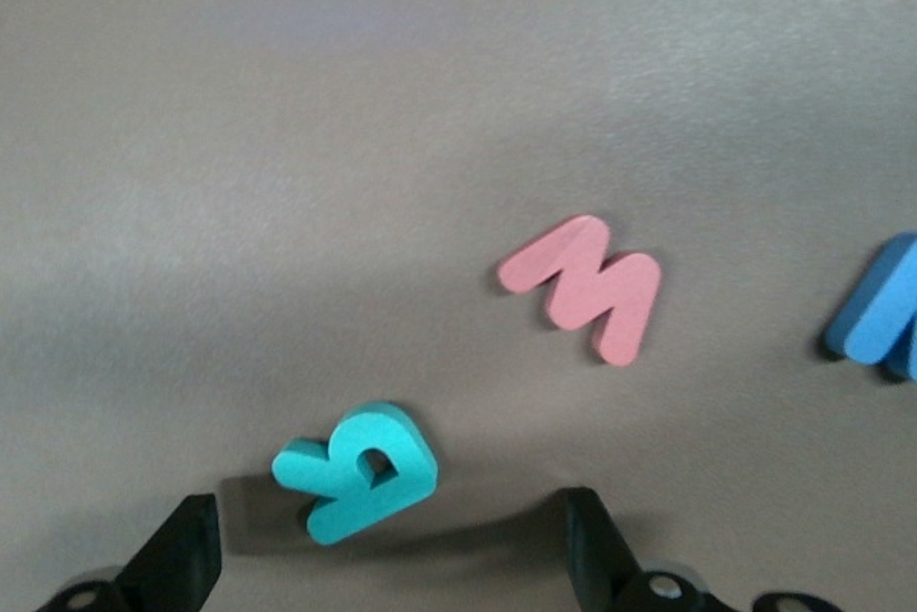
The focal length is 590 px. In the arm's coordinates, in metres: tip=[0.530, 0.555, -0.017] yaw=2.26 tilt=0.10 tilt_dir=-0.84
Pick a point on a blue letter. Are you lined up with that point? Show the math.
Blue letter: at (881, 307)
Spot straight below the gripper: (393, 499)
Offset right in the image ~ 0.110 m
Offset up in the image ~ 0.058 m
Image right, in the arm's axes = (cos(yaw), sin(yaw)) = (cos(2.26), sin(2.26)) = (-0.636, 0.772)
Image up, in the arm's axes = (-sin(yaw), cos(yaw)) = (-0.772, -0.636)
Move = offset right * image right + offset up * image up = 0.110 * (-0.636, 0.772) + 0.058 * (-0.772, -0.636) = (-0.115, 0.048) m
New position = tip + move = (0.530, 0.555) + (-0.115, 0.048) = (0.415, 0.603) m
Distance to move = sqrt((-0.115)**2 + 0.048**2) = 0.125 m
Lined up (within 0.02 m)? 0.125 >= 0.02, so no
